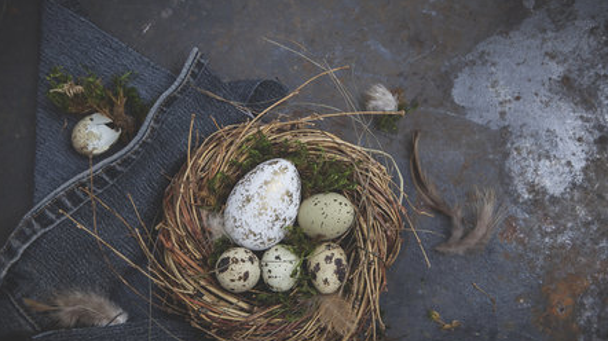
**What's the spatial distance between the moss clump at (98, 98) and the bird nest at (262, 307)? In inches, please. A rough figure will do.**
7

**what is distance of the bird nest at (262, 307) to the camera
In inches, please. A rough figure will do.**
12

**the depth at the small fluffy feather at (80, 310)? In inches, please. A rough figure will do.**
13

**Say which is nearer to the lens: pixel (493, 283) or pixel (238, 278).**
pixel (238, 278)

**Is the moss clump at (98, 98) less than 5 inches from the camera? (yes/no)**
no

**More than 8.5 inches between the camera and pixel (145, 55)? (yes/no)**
yes

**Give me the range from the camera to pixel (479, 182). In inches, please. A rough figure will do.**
15

